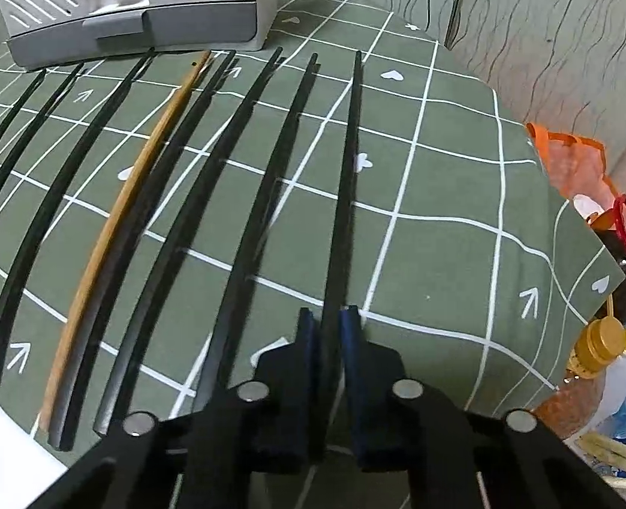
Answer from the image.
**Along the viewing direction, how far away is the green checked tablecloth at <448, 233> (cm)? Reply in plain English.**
In camera coordinates, the green checked tablecloth at <448, 233> has a depth of 14.9 centimeters.

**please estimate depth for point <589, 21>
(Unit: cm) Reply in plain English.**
The estimated depth of point <589, 21> from the camera is 38.3 centimeters.

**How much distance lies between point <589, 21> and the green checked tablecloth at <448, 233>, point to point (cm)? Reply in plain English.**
The segment joining point <589, 21> and the green checked tablecloth at <448, 233> has a length of 58.8 centimeters.

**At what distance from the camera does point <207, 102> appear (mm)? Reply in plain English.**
The depth of point <207, 102> is 192 millimeters.

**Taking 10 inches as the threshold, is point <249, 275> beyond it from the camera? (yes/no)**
No.

